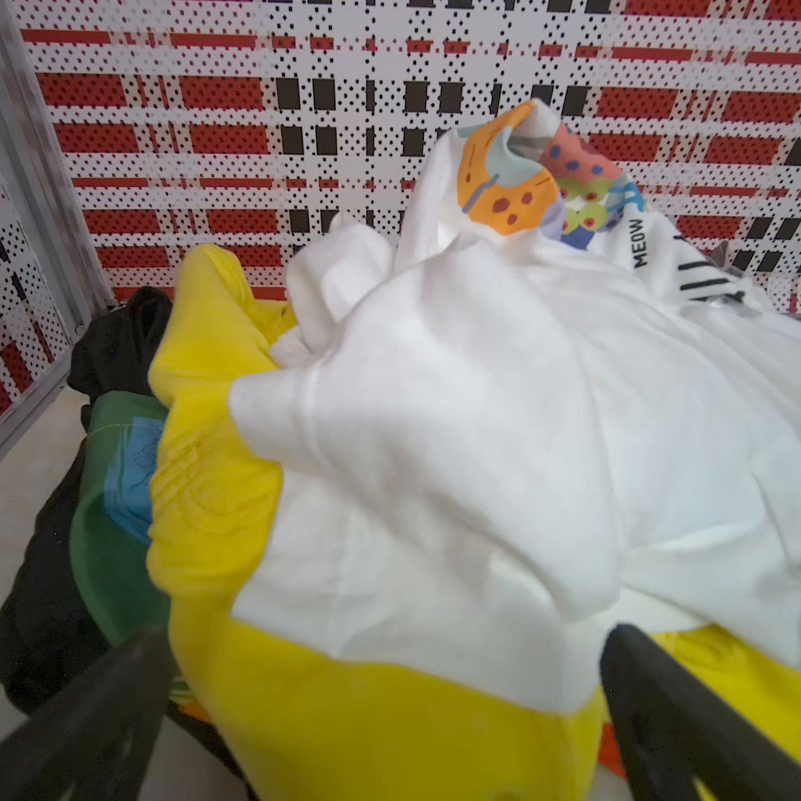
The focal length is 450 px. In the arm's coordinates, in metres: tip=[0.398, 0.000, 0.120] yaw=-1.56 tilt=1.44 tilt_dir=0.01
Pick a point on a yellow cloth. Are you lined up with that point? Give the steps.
Yellow cloth: at (333, 729)
Going straight down, the gripper lands at: (381, 708)
Gap right in the image ≈ -0.012 m
Gap up in the image ≈ -0.003 m
Image right, in the arm's axes = (cos(yaw), sin(yaw)) = (cos(-1.56), sin(-1.56)) = (0.011, -1.000)
Image up, in the arm's axes = (-sin(yaw), cos(yaw)) = (1.000, 0.011)
Move = gap right × image right + gap up × image up = -0.012 × (0.011, -1.000) + (-0.003) × (1.000, 0.011) = (-0.003, 0.012) m
New position = tip + move = (0.398, 0.000) + (-0.003, 0.012) = (0.395, 0.012) m
Length of the move = √((-0.003)² + 0.012²) = 0.012 m
Lined up (within 0.02 m)? 0.012 < 0.02, so yes
